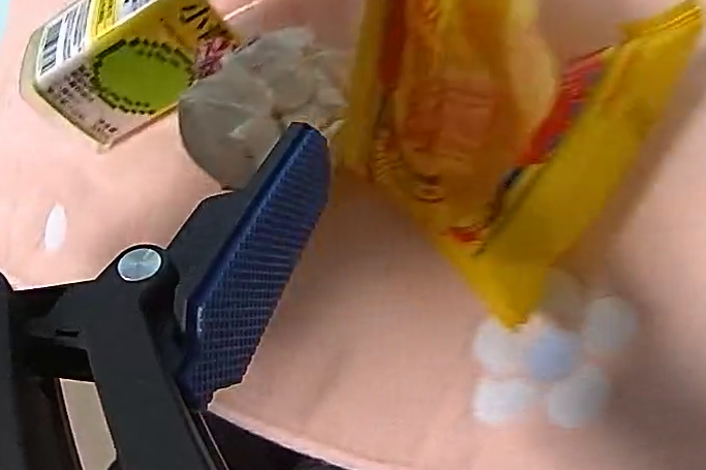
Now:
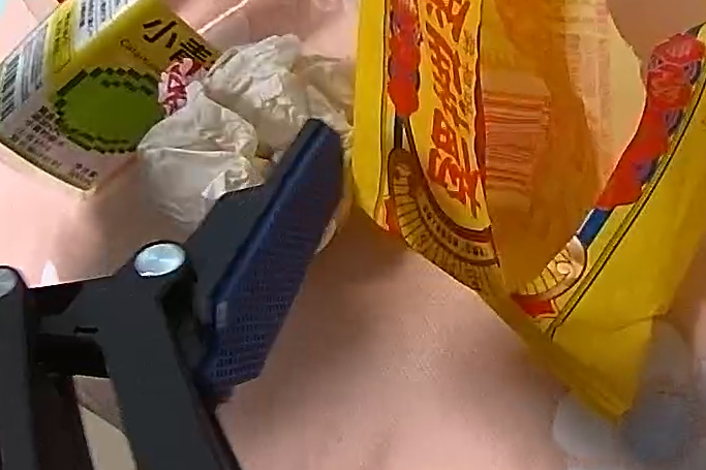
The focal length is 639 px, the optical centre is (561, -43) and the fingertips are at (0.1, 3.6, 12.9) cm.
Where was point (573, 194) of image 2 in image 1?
[499, 154]
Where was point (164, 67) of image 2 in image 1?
[196, 43]
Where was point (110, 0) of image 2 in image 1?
out of view
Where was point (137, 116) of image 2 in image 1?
[163, 83]
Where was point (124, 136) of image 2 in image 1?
[147, 100]
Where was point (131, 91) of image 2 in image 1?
[161, 61]
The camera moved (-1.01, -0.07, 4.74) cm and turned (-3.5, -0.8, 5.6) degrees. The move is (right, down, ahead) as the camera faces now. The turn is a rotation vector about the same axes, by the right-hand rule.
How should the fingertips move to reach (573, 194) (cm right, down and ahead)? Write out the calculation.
Same point in image 1: (499, 154)
Lens distortion: small
With the camera's turn undone = (499, 154) rotated by (3.5, 0.8, -5.6) degrees = (526, 116)
Disparity in y = 116 - 194 = -78 px
Pixels from centre = 116 - (-43) = 159 px
Depth = (focal length * move down - pixels from centre * move ahead) / disparity = (639 * (-0.07) - 159 * 4.74) / (-78) = (-44.73 - 753.66) / (-78) = -798.39 / (-78) = 10.2 cm
Right of the camera ~ 0.2 cm
Down from the camera ~ 4.0 cm
Offset = (right, down, depth) - fingertips = (0.2, 4.0, 10.2) - (0.1, 3.6, 12.9) = (0.1, 0.4, -2.7) cm
Between the fingers? maybe
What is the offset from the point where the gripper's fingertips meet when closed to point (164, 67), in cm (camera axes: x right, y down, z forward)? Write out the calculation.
Same point in image 1: (196, 43)
Lens distortion: too large to triangulate
Depth ~ 17.3 cm
Right of the camera ~ -12.7 cm
Down from the camera ~ 3.5 cm
Offset = (right, down, depth) - fingertips = (-12.7, 3.5, 17.3) - (0.1, 3.6, 12.9) = (-12.8, -0.1, 4.4) cm
Between the fingers? no
